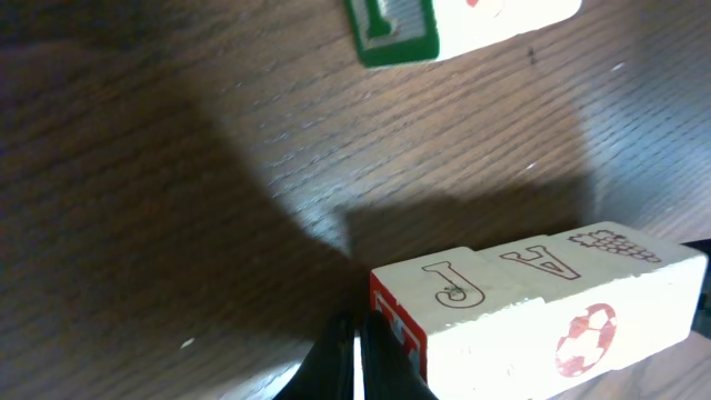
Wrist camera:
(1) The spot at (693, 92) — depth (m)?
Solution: 0.14
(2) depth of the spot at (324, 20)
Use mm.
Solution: 74
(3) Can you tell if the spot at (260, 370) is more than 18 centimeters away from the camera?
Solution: No
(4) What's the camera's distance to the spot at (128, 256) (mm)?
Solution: 71
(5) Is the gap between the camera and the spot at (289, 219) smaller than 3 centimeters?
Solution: No
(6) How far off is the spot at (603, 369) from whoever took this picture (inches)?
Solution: 4
